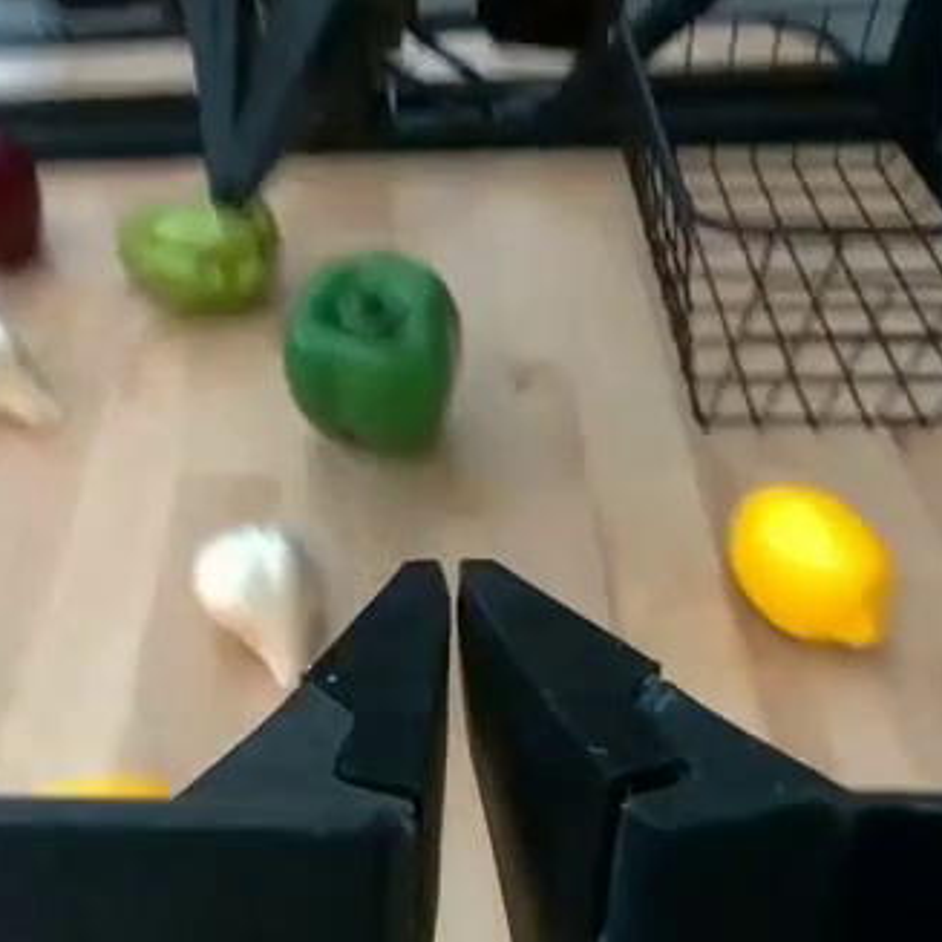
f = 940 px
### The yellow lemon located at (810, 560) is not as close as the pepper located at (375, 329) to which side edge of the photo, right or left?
Left

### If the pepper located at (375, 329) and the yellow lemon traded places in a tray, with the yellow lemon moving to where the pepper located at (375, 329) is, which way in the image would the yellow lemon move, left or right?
Left

